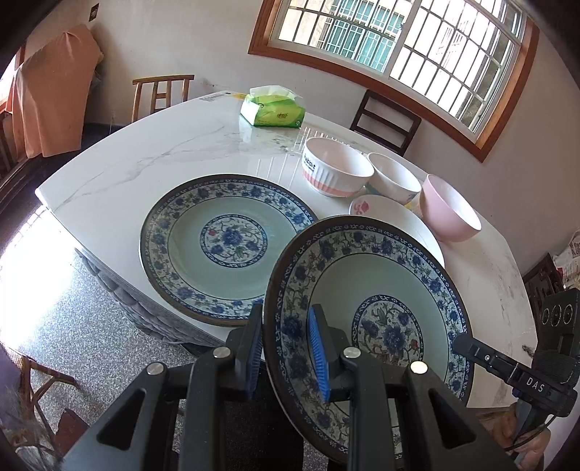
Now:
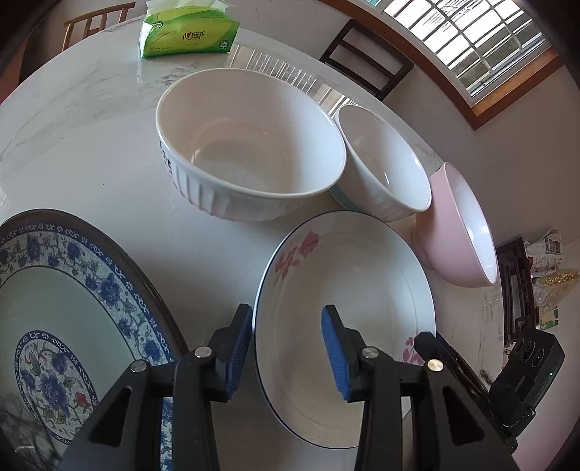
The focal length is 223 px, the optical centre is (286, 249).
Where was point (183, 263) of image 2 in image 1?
[313, 209]
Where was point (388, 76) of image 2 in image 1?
[404, 133]
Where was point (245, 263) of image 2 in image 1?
[338, 214]
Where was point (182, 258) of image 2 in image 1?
[312, 208]
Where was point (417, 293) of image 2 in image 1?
[426, 237]
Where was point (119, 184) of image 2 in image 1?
[275, 180]
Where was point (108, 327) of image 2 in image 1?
[286, 218]
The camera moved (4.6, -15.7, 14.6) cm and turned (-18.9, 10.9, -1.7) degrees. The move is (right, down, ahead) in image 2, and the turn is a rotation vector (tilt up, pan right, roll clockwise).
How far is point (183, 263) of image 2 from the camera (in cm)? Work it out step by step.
Same point in image 1: (313, 209)
Lens distortion: too large to triangulate
Estimated depth ≈ 12.1 cm
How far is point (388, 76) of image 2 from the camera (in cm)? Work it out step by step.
Same point in image 1: (404, 133)
Lens distortion: too large to triangulate
Estimated depth ≈ 65.1 cm
